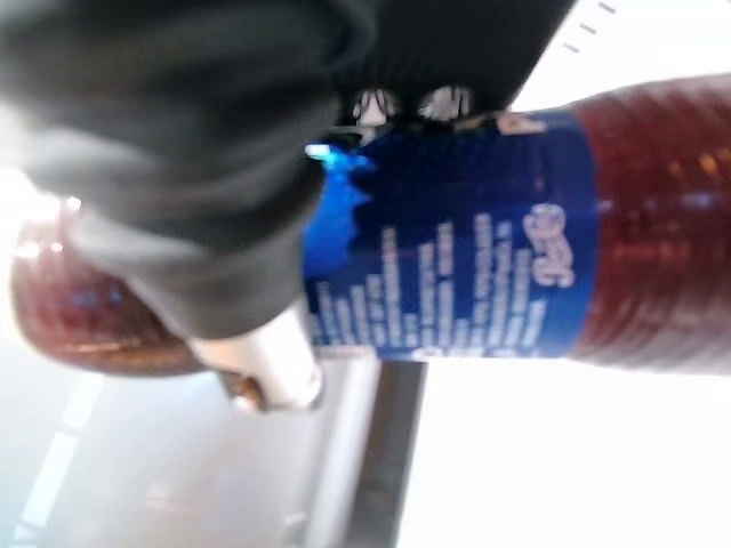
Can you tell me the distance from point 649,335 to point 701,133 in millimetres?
46

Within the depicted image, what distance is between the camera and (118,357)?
0.339 ft

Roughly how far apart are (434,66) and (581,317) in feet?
0.21

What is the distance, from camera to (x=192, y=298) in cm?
6.5

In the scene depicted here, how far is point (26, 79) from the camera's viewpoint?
3.7cm

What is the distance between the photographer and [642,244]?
77 millimetres

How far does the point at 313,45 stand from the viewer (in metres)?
0.04

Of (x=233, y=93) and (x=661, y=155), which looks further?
(x=661, y=155)

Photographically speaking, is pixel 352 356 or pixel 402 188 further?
pixel 352 356

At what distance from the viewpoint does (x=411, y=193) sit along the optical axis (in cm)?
7.7

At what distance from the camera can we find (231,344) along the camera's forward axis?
2.98 inches

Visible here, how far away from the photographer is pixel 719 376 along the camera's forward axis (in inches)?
3.64

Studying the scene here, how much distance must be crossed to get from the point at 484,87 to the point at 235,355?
7.9 cm

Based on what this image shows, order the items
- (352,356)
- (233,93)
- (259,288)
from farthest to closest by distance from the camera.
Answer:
(352,356) → (259,288) → (233,93)

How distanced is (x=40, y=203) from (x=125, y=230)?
6.4 cm

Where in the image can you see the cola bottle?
(480, 262)

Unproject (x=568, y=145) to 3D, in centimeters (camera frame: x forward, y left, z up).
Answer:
(7.7, -4.7, 3.1)

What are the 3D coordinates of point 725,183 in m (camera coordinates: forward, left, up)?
(0.074, -0.078, 0.022)
